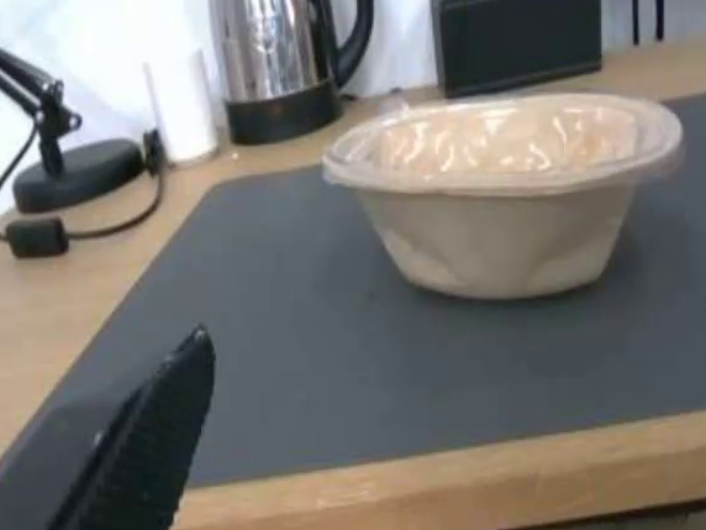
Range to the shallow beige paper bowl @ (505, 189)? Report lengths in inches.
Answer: 10.1 in
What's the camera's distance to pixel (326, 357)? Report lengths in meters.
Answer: 0.316 m
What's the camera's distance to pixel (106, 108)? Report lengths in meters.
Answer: 0.931 m
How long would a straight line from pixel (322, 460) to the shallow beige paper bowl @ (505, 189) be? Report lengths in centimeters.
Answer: 11.6 cm
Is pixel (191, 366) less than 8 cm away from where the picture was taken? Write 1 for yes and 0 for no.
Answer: 0
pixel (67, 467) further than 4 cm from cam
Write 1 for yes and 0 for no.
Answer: 1
